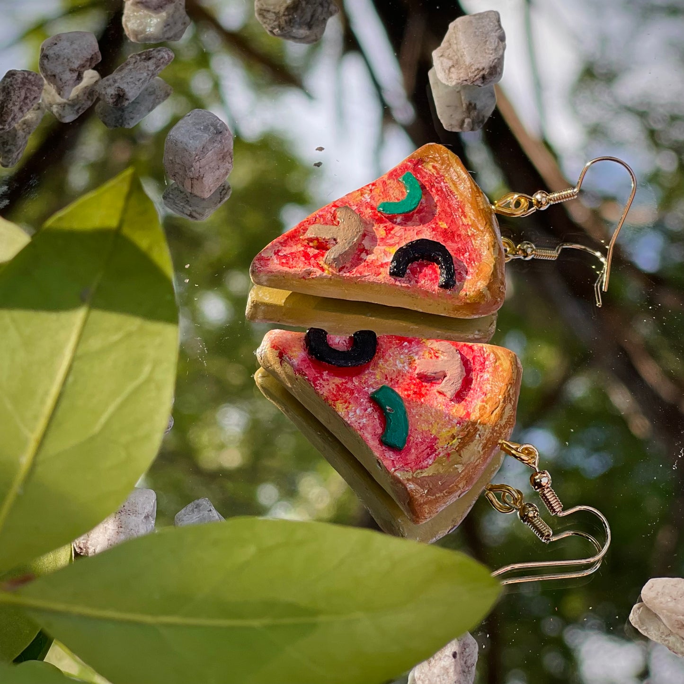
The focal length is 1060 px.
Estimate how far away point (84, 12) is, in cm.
13.8
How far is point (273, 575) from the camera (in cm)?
7.0
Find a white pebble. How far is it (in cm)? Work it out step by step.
Location: (199, 152)
Opposite edges: (198, 196), (200, 109)
Apparent span = sqrt((200 - 198)^2 + (196 - 109)^2) = 87 px
True span: about 1.1 cm
Distance = focal length * true span / apparent span = 1060 * 1.1 / 87 = 13.4 cm
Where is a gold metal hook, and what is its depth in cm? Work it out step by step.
Location: (545, 201)
Opposite edges: (492, 207), (622, 226)
Apparent span = sqrt((622 - 492)^2 + (226 - 207)^2) = 131 px
True span: about 1.7 cm
Distance = focal length * true span / apparent span = 1060 * 1.7 / 131 = 13.8 cm
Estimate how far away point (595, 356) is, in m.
0.136
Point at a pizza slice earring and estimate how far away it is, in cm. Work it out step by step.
Location: (408, 256)
Opposite edges: (252, 288), (630, 204)
Apparent span = sqrt((630 - 252)^2 + (288 - 204)^2) = 387 px
True span: about 4.7 cm
Distance = focal length * true span / apparent span = 1060 * 4.7 / 387 = 12.9 cm
